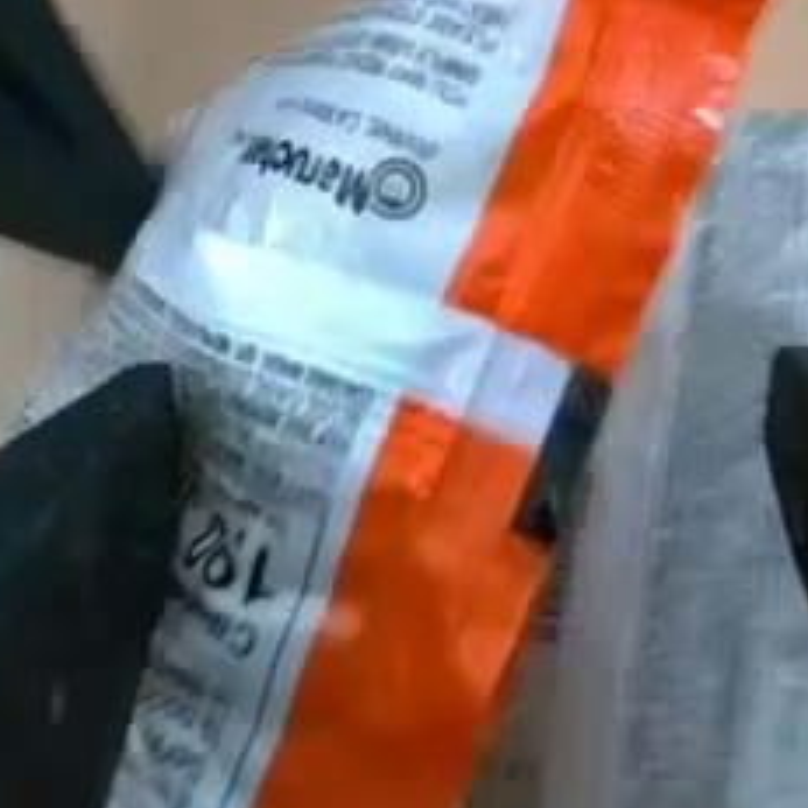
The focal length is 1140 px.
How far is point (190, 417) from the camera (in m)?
0.105
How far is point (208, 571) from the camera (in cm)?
10.1
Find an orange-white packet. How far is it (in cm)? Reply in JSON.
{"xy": [404, 253], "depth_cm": 10.5}
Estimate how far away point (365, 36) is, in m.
0.114
